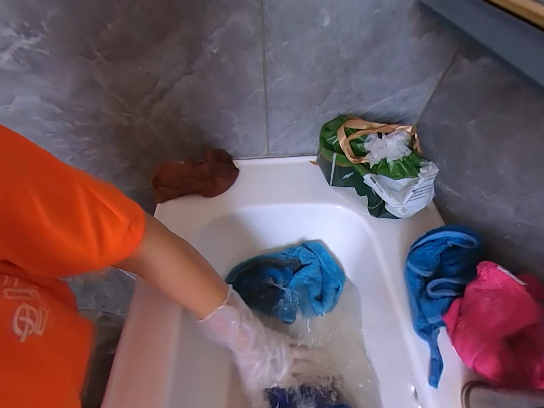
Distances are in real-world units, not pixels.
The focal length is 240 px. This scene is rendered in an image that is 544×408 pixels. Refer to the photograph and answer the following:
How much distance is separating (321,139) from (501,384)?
1.225ft

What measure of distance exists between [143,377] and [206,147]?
1.200 feet

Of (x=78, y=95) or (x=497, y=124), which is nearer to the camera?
(x=497, y=124)

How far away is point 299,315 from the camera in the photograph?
423 millimetres

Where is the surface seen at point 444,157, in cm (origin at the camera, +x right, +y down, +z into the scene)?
(27.2, -7.3, 37.7)

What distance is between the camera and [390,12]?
30.0 cm

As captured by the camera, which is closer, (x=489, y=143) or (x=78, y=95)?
(x=489, y=143)

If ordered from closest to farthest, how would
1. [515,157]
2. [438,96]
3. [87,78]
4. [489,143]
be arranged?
[515,157] → [489,143] → [87,78] → [438,96]

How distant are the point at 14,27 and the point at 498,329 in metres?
0.65

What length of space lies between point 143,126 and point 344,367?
0.52 metres

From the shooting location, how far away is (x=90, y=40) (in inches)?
12.21

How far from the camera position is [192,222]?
0.41m

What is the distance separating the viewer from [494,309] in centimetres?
24.6

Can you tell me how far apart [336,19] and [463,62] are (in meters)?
0.19

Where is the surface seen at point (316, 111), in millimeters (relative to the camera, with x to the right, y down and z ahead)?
(77, -159, 410)

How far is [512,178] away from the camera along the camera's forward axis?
0.28 m

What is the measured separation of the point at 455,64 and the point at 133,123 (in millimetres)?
510

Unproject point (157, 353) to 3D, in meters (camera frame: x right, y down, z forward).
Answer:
(-0.149, 0.195, 0.310)

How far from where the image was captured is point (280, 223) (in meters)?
0.45

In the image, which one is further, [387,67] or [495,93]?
[387,67]

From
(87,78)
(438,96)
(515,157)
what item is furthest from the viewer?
(438,96)

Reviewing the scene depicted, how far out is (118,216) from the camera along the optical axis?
0.22 m

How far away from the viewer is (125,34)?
309 millimetres
